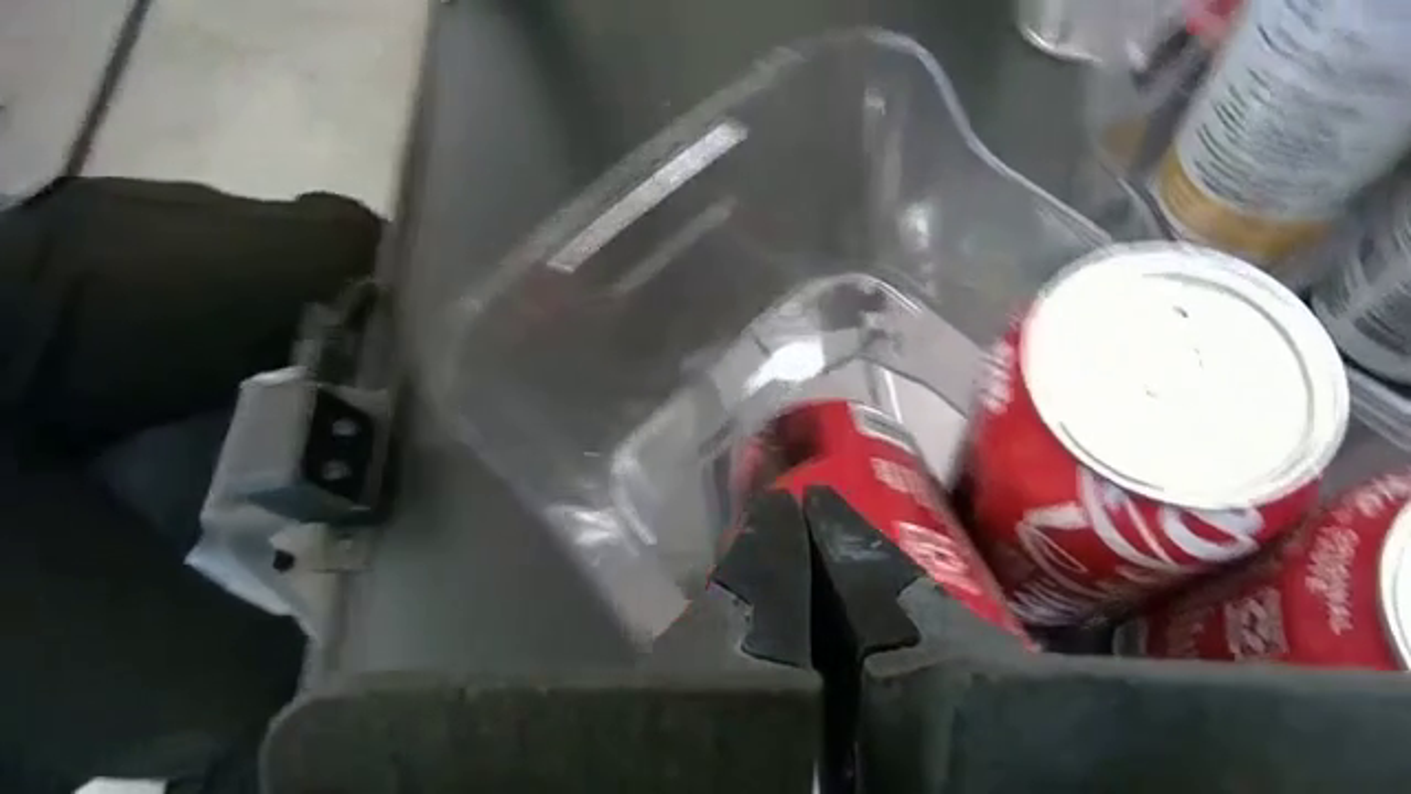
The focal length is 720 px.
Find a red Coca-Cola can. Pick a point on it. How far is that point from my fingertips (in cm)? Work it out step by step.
Where the fingertips would meet: at (783, 524), depth: about 10.9 cm
Red Coca-Cola can: at (1158, 428), depth: about 13.1 cm
Ahead = object depth - fingertip depth = 13.1 - 10.9 = 2.2 cm
Right of the fingertips: about 7.1 cm
Down from the fingertips: about -1.4 cm
Total distance = sqrt(ahead^2 + right^2 + down^2) = sqrt(2.2^2 + 7.1^2 + (-1.4)^2) = 7.6 cm
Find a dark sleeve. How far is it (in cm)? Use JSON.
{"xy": [164, 276], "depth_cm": 68.6}
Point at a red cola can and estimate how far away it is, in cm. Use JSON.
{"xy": [834, 442], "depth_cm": 18.5}
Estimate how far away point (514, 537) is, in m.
0.291
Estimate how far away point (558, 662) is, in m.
0.267
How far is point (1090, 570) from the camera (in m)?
0.148
